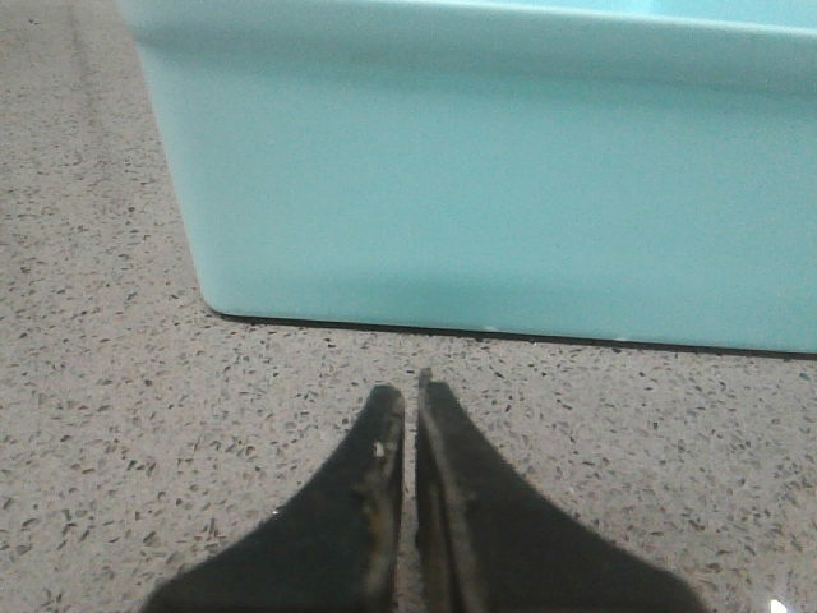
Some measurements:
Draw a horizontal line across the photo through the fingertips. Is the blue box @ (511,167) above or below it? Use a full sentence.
The blue box @ (511,167) appears above the fingertips in the photo.

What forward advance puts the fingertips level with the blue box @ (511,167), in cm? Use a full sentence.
The gripper's remaining advance to be level with the blue box @ (511,167) is 6.5 centimetres.

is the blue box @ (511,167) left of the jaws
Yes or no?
no

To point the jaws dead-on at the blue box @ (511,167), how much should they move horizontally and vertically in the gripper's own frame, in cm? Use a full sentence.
In the end effector's frame, pointing the fingers straight at the blue box @ (511,167) calls for a shift of 2.8 centimetres right and 4.2 centimetres up.

